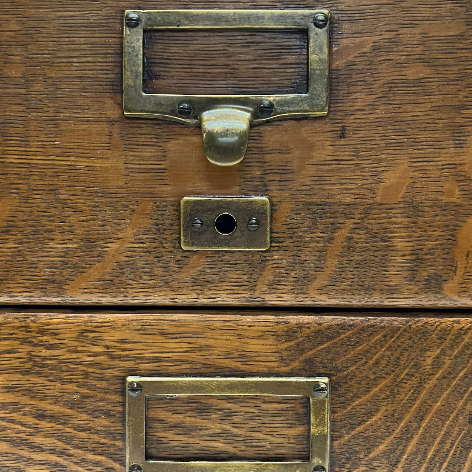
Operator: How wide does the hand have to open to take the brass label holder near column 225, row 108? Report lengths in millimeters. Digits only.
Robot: 73
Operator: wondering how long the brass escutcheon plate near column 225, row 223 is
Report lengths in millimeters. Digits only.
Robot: 33
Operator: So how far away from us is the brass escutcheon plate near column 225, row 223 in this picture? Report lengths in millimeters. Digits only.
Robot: 295
